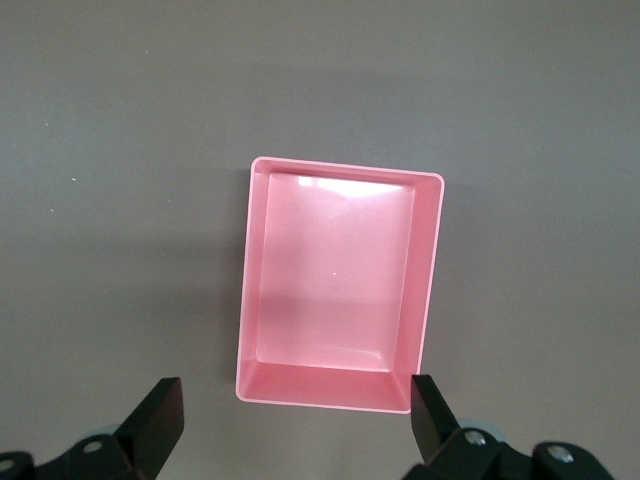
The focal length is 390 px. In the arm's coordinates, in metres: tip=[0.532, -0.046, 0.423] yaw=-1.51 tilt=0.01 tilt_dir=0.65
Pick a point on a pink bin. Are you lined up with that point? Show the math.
Pink bin: at (343, 235)
Where the gripper would land: (313, 250)
Error right in the picture ≈ 0.045 m
Error up in the picture ≈ 0.021 m
Picture right, in the arm's axes = (cos(yaw), sin(yaw)) = (cos(-1.51), sin(-1.51)) = (0.061, -0.998)
Picture up, in the arm's axes = (-sin(yaw), cos(yaw)) = (0.998, 0.061)
Move = error right × picture right + error up × picture up = 0.045 × (0.061, -0.998) + 0.021 × (0.998, 0.061) = (0.024, -0.044) m
Target = tip + move = (0.532, -0.046) + (0.024, -0.044) = (0.556, -0.090) m
Length of the move = √(0.024² + (-0.044)²) = 0.050 m
Lined up (within 0.02 m)? 0.050 ≥ 0.02, so no
